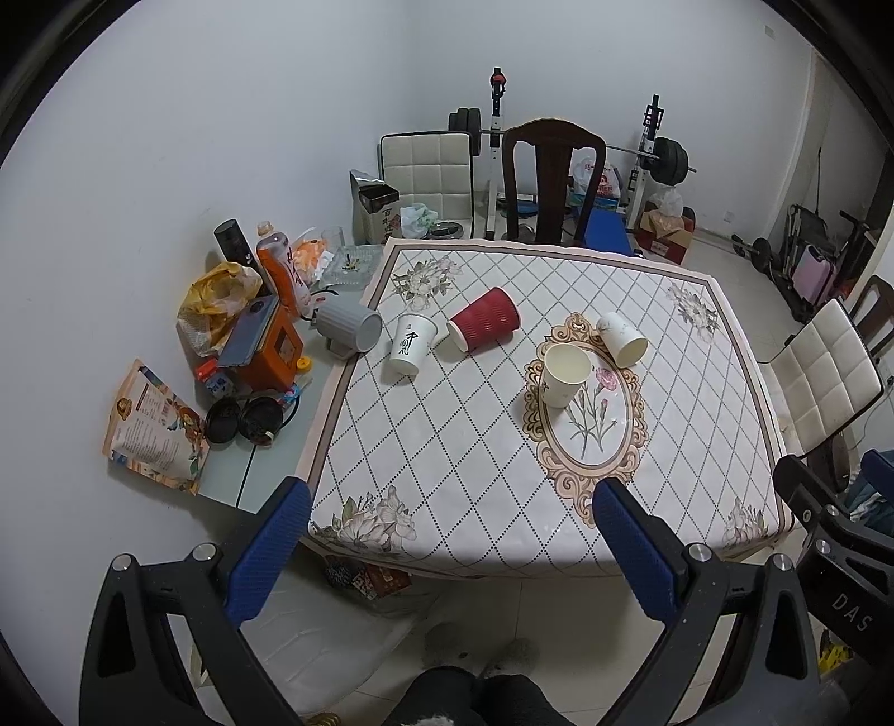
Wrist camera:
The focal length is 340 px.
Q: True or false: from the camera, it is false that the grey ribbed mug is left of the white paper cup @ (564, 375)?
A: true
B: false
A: B
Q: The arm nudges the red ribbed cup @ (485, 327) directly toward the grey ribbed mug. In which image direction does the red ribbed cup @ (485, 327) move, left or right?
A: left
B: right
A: A
